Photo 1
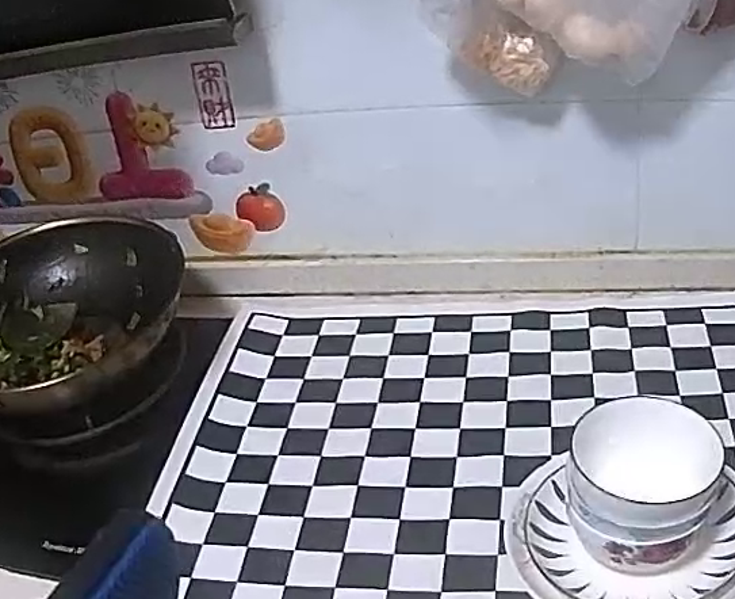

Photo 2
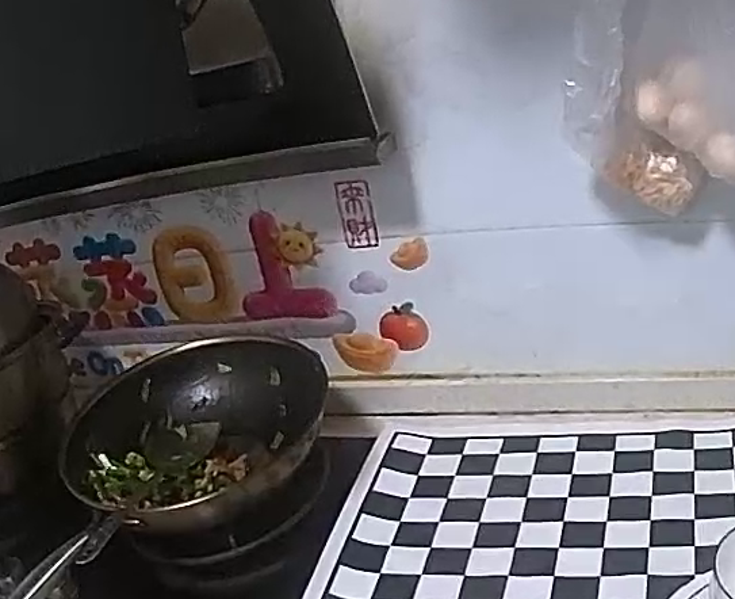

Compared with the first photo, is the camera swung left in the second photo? yes
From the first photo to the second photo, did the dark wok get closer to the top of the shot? no
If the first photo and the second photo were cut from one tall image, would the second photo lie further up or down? up
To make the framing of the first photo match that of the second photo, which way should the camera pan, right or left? left
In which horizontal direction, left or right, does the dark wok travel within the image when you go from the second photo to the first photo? left
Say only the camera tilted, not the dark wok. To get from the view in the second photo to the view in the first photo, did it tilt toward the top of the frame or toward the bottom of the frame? toward the bottom of the frame
